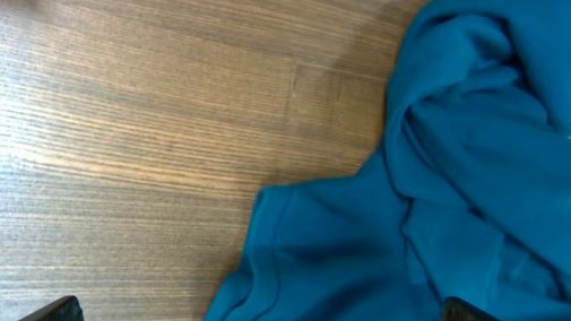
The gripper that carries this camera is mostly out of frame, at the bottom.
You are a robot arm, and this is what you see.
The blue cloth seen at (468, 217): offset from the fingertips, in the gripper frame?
6.3 inches right, 3.0 inches down, 6.8 inches forward
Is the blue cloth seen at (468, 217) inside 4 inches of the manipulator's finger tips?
No
